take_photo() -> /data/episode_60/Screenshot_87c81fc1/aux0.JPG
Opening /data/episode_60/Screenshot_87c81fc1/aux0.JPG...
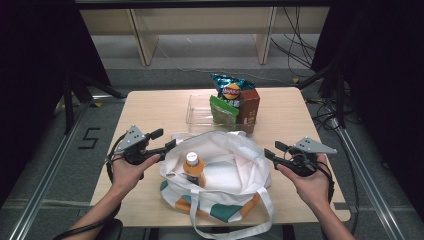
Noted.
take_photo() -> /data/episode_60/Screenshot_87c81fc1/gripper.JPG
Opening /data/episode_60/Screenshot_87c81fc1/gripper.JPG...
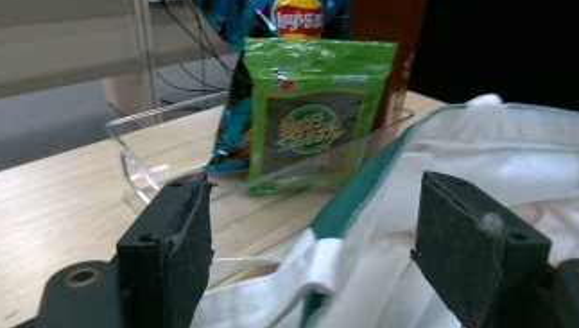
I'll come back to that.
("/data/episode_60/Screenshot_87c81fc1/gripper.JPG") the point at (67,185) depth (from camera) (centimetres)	51
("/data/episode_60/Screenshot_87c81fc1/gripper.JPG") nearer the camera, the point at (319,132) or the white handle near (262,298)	white handle near (262,298)
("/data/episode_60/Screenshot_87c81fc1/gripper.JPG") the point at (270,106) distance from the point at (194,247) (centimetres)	26
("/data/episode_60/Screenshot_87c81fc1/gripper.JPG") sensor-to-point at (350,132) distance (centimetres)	36
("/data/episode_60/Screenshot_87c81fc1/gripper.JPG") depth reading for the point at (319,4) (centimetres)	35
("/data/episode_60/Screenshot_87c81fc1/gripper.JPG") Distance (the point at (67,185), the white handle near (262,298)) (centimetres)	47
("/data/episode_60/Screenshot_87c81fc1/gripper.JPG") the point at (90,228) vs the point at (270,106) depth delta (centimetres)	9
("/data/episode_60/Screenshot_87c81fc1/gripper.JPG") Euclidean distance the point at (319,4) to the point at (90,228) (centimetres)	33
